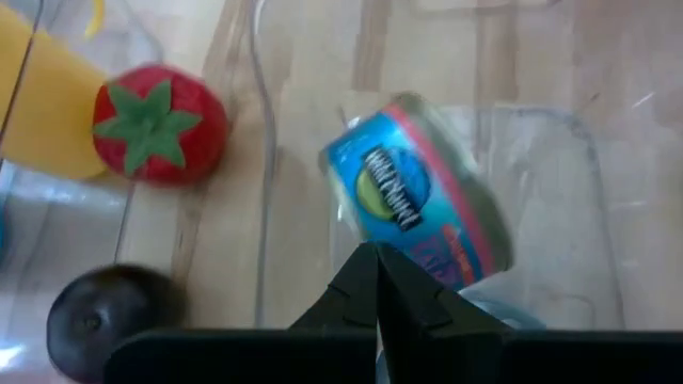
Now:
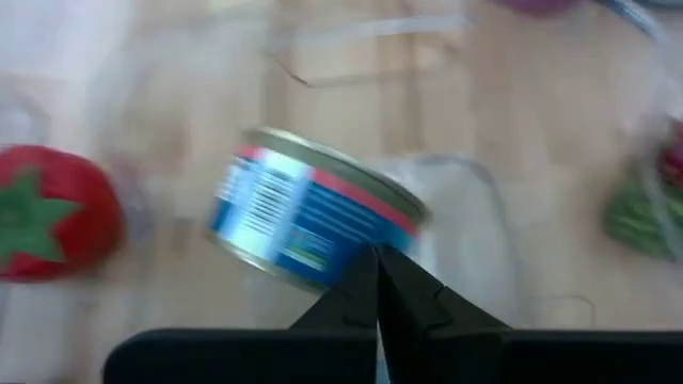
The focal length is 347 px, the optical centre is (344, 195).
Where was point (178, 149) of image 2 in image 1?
[276, 85]
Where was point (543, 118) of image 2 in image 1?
[660, 75]
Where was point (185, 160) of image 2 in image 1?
[281, 95]
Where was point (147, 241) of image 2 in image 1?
[245, 165]
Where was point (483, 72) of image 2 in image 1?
[594, 22]
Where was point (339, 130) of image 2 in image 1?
[431, 75]
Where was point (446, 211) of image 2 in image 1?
[535, 163]
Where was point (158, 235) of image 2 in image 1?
[254, 160]
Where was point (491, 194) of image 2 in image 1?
[586, 151]
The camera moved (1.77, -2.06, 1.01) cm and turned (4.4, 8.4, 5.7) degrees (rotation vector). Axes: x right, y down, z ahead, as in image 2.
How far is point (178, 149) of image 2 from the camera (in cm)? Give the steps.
Match in image 1: (276, 85)
Lens distortion: small
Corrected for the turn = (276, 85) rotated by (-4.4, -8.4, -5.7) degrees = (214, 120)
Parallax in x = 214 - 178 = 36 px
Pixels from centre = 214 - 344 = -130 px
Depth = (focal length · move right - pixels from centre · move ahead) / parallax = (347 · 1.77 - (-130) · 1.01) / 36 = (614.19 - (-131.3)) / 36 = 745.49 / 36 = 20.7 cm
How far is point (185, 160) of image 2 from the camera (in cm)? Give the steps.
Match in image 1: (281, 95)
Lens distortion: small
Corrected for the turn = (281, 95) rotated by (-4.4, -8.4, -5.7) degrees = (220, 129)
Parallax in x = 220 - 185 = 35 px
Pixels from centre = 220 - 344 = -124 px
Depth = (focal length · move right - pixels from centre · move ahead) / parallax = (347 · 1.77 - (-124) · 1.01) / 35 = (614.19 - (-125.24)) / 35 = 739.43 / 35 = 21.1 cm
